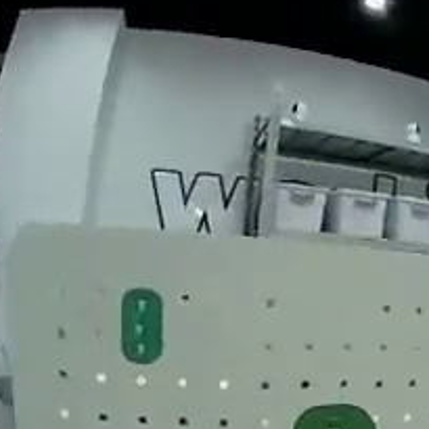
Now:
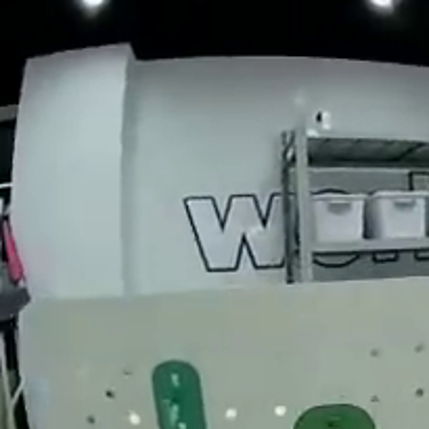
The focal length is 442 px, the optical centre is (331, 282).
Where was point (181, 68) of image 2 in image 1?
[169, 40]
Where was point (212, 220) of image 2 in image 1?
[176, 195]
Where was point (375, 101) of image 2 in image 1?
[352, 100]
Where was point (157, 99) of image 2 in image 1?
[141, 68]
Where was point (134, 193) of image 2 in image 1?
[105, 158]
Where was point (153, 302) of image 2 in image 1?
[133, 236]
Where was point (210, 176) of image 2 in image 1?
[180, 151]
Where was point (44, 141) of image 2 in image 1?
[25, 94]
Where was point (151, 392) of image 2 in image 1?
[119, 313]
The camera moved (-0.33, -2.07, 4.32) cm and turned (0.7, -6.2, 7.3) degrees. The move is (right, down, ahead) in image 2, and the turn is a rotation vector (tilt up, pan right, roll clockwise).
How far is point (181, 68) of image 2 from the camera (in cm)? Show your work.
In image 1: (169, 40)
Lens distortion: too large to triangulate
Depth: about 250.9 cm
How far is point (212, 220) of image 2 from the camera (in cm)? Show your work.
In image 1: (176, 195)
Lens distortion: too large to triangulate
Depth: about 255.5 cm
